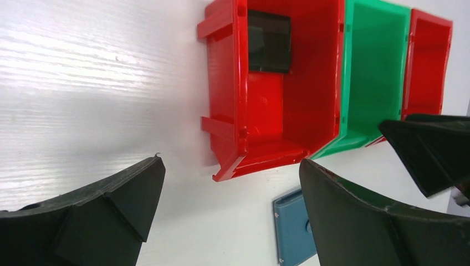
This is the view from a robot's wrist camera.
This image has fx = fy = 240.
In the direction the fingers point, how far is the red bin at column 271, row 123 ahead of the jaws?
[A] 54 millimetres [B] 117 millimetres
[B] 117 millimetres
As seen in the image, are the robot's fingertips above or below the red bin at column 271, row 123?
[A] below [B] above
[A] below
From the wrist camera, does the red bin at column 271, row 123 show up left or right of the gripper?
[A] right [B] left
[A] right
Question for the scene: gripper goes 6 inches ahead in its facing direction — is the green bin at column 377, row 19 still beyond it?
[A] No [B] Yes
[B] Yes
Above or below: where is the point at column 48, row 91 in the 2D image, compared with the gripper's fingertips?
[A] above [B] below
[A] above
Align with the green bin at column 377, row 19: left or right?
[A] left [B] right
[B] right
